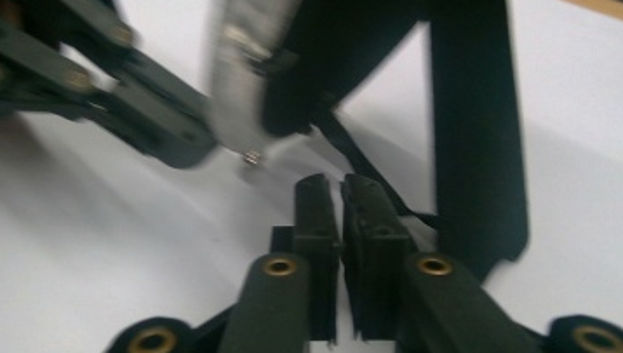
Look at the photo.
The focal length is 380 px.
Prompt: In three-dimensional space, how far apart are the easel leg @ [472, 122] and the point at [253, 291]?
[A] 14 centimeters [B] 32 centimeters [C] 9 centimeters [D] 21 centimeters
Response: C

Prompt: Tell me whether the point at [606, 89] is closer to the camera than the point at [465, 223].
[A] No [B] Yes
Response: A

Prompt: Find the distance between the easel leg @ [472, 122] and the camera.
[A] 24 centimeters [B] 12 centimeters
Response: B

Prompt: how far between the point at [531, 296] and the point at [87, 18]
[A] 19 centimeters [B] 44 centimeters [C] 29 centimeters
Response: A

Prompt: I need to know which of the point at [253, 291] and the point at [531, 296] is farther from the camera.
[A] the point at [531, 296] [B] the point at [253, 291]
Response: A

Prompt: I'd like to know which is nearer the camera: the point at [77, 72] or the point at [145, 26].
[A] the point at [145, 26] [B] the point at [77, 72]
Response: B

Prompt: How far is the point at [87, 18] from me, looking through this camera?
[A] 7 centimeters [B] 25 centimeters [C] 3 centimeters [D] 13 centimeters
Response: D

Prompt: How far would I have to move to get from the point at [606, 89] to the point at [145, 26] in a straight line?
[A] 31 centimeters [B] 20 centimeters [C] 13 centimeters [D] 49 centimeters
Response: A

